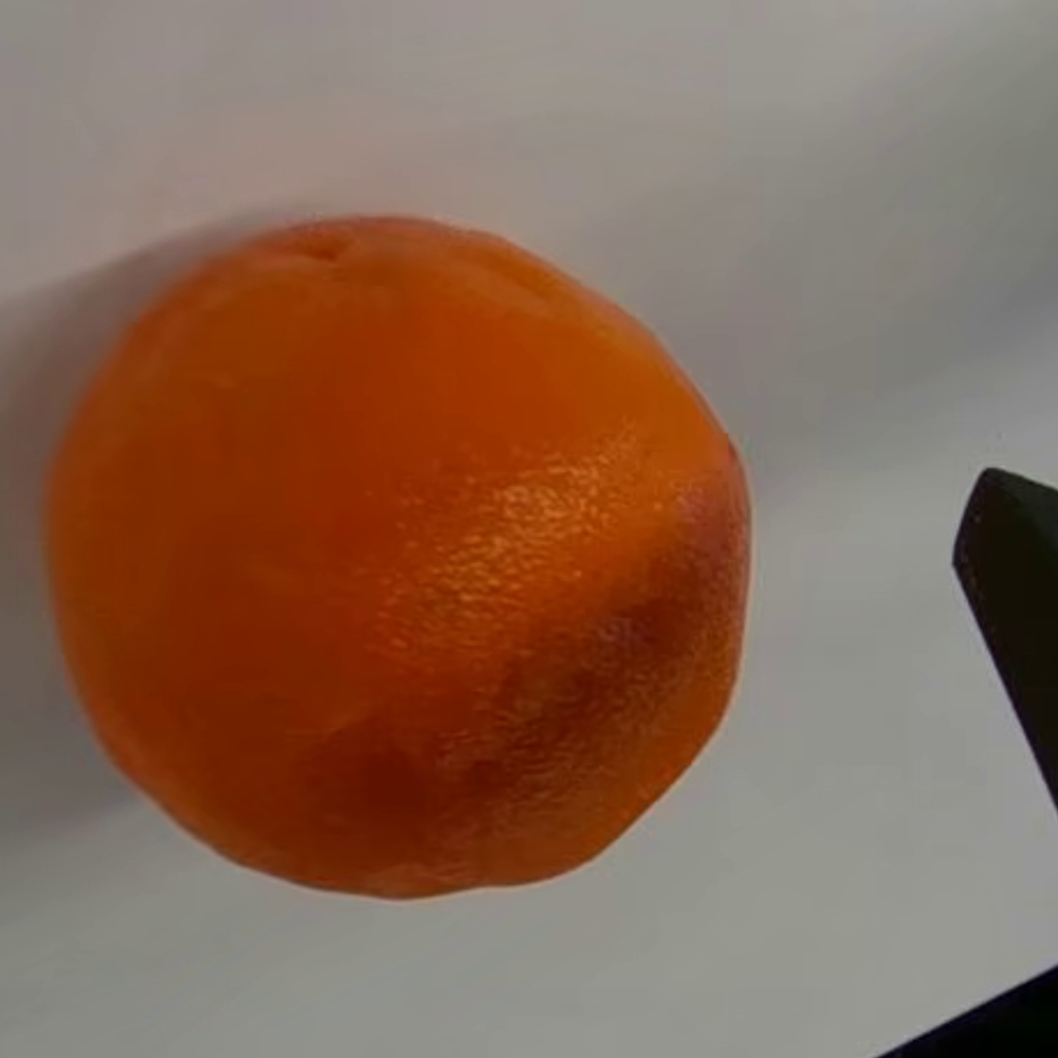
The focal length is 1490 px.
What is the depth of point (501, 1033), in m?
0.263
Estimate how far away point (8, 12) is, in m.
0.169
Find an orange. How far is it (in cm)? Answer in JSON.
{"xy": [402, 549], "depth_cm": 13.3}
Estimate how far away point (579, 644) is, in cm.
14.0
